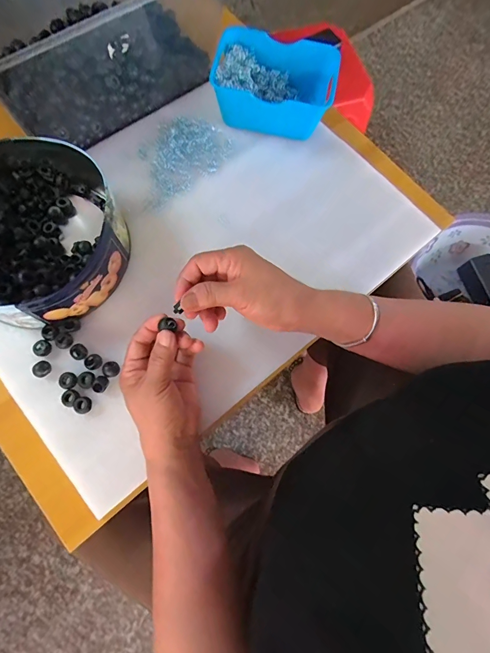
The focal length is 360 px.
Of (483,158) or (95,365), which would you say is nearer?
(95,365)

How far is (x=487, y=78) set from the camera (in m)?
1.156

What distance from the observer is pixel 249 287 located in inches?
12.43

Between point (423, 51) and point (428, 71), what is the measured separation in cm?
6.5

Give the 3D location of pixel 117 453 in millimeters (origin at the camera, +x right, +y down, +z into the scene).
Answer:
(-133, 133, 375)

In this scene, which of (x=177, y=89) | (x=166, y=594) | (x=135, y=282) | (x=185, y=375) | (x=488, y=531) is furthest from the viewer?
(x=177, y=89)

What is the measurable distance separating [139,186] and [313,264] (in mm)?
242

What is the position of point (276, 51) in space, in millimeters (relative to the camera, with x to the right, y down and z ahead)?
(41, -355, 463)

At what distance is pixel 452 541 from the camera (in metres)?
0.175

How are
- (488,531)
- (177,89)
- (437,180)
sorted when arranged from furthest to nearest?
1. (437,180)
2. (177,89)
3. (488,531)

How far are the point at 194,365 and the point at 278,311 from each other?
0.392 feet

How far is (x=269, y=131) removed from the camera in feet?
1.598

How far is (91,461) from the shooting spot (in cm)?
36.6

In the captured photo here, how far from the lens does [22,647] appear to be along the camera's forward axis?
73.8 centimetres

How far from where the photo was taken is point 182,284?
329mm

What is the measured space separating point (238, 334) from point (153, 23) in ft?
1.453

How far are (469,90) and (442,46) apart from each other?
164 mm

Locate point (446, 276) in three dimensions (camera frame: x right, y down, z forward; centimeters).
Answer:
(44.0, -10.9, 78.4)

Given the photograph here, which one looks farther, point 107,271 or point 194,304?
point 107,271

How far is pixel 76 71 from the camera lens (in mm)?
429

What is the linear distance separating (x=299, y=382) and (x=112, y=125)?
1.967 feet

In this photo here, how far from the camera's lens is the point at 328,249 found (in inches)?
18.39

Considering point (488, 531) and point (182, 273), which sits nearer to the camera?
point (488, 531)
